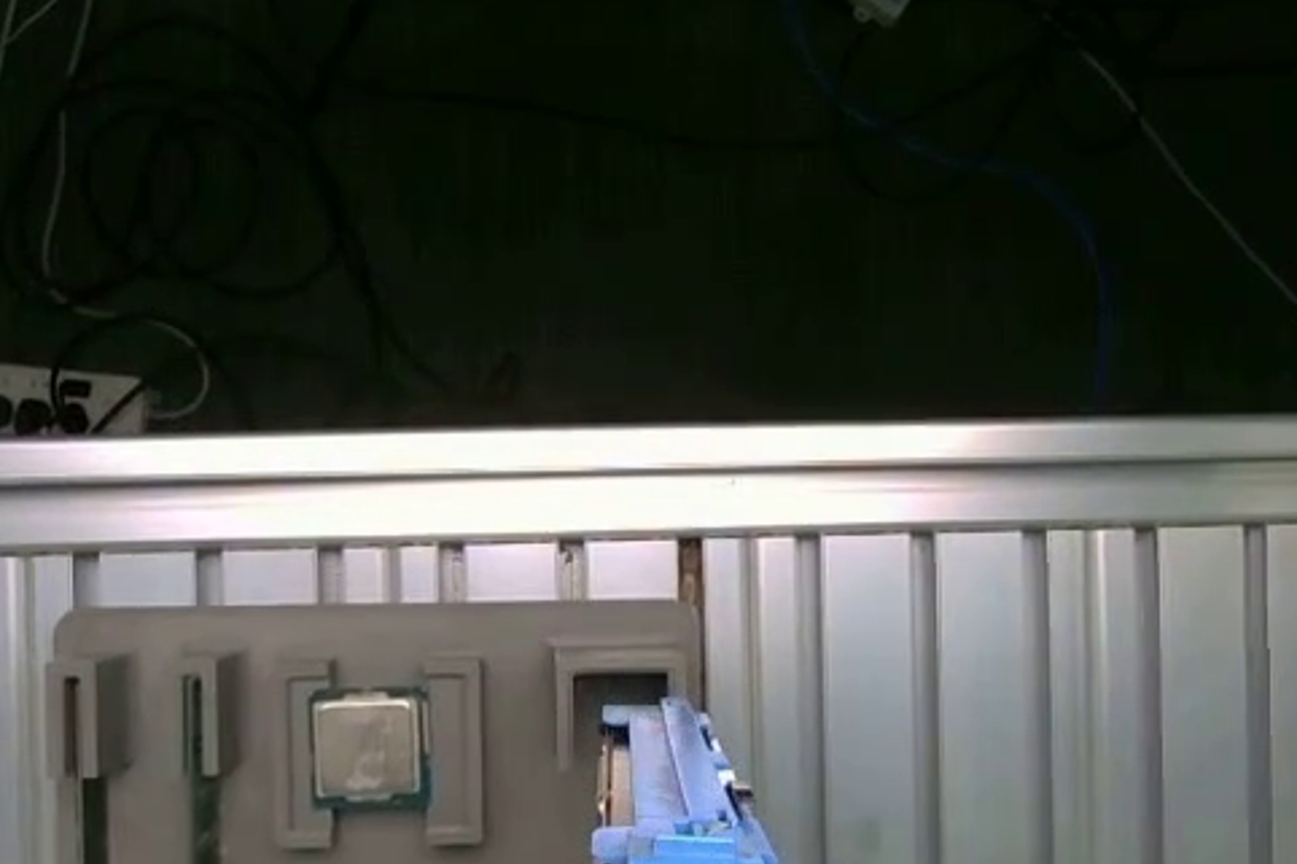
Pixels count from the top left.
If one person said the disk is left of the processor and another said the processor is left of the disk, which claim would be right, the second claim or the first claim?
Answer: the second claim
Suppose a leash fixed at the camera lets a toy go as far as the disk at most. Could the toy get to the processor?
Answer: no
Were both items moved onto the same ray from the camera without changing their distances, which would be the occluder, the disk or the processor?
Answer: the disk
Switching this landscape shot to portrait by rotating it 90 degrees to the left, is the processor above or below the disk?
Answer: below
